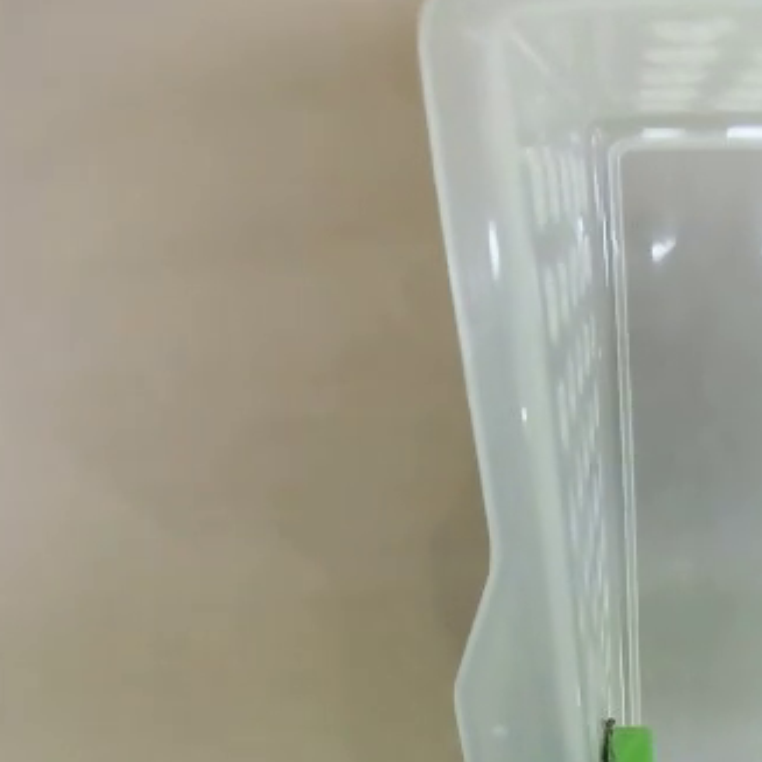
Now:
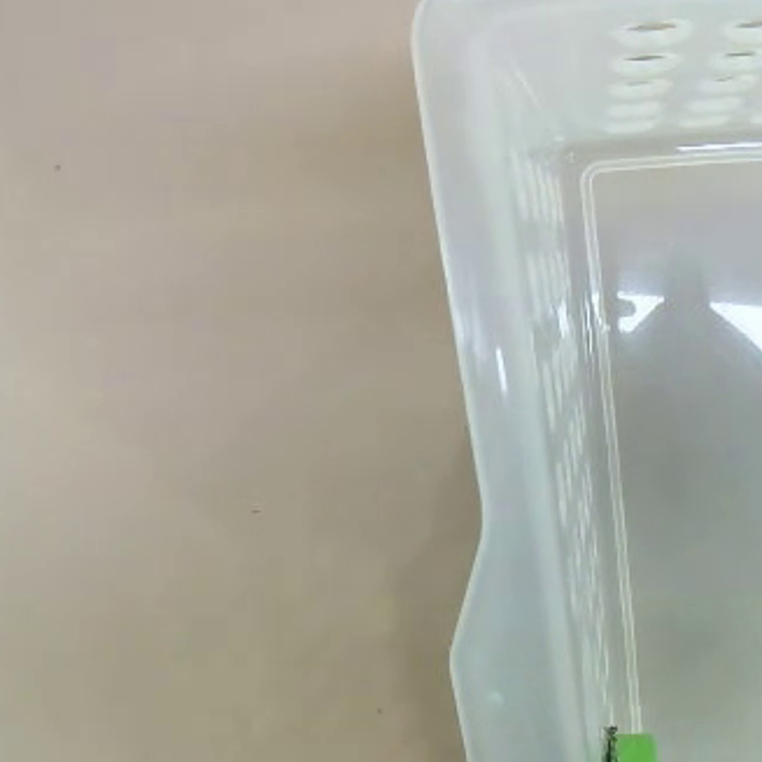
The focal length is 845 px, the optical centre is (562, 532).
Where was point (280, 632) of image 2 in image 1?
[616, 644]
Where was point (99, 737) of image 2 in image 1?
out of view
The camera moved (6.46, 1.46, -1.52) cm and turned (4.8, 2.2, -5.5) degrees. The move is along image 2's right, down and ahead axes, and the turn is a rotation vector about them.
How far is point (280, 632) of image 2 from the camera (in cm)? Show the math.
In image 1: (616, 644)
Lens distortion: too large to triangulate
Depth by eye ≈ 18.2 cm
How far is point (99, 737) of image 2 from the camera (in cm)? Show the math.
In image 1: out of view, so can't triangulate
Depth by eye ≈ 19.6 cm
